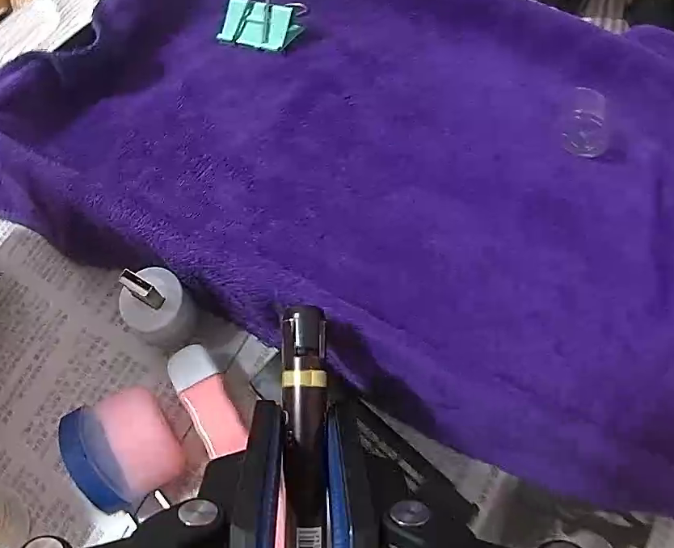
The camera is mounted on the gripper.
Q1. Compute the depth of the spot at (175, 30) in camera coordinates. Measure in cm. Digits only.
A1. 26.2

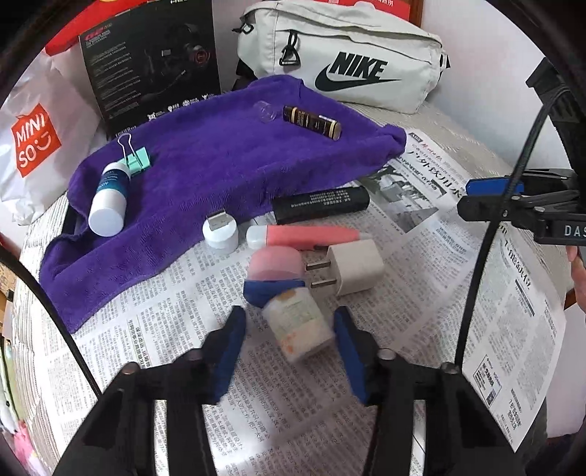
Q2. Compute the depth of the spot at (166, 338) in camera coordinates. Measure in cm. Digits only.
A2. 12.2

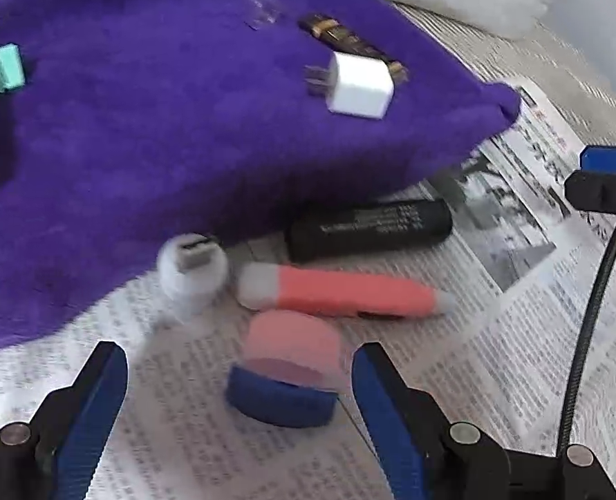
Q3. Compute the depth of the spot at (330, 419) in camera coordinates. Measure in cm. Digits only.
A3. 13.2

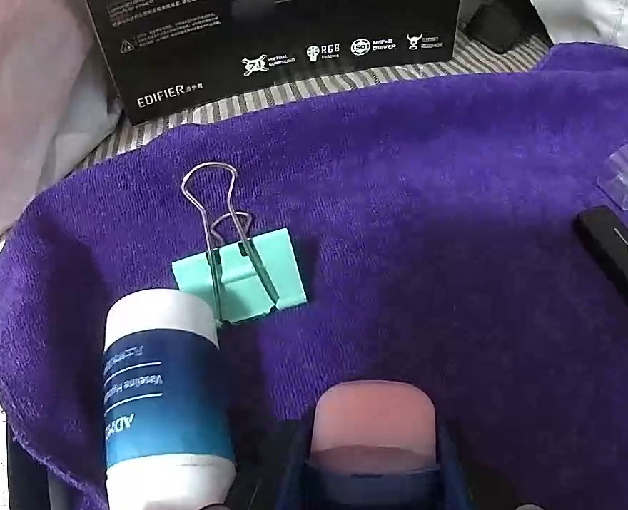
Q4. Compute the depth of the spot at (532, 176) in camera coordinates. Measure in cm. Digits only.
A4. 18.0

